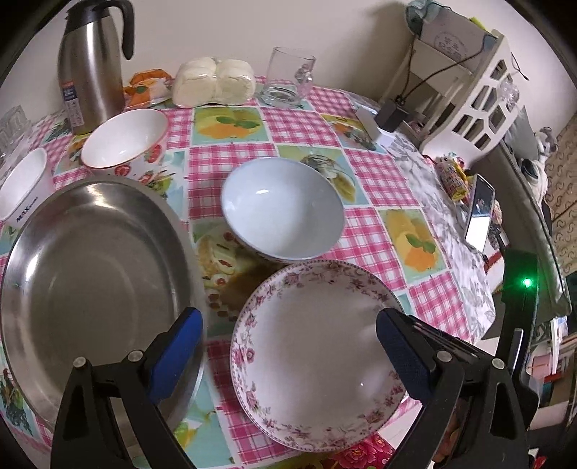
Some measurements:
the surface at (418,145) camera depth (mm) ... 469
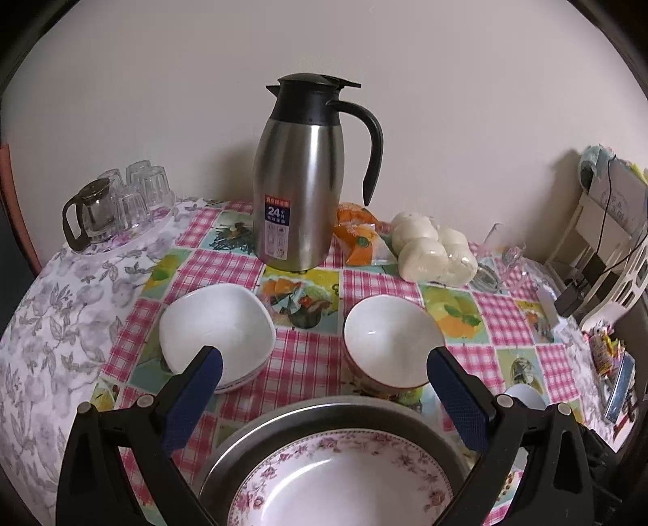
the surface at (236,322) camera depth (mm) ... 271
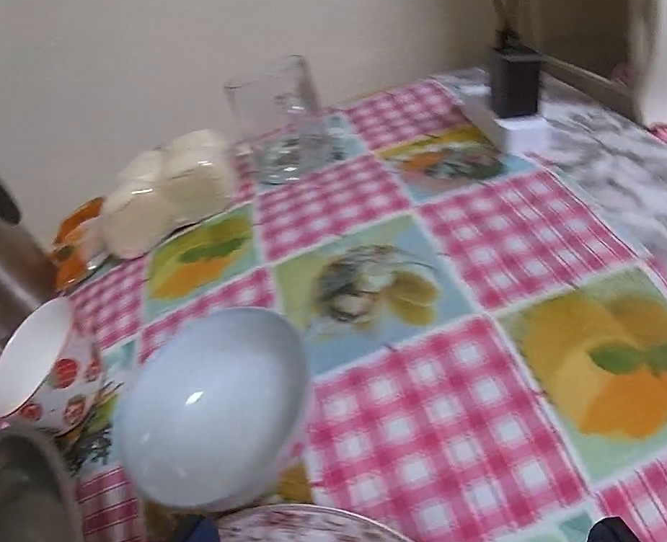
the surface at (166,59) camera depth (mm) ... 502
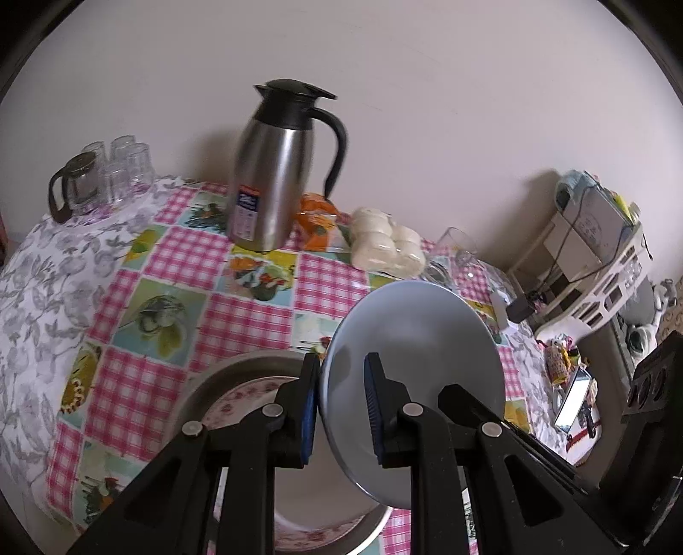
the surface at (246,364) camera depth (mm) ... 238
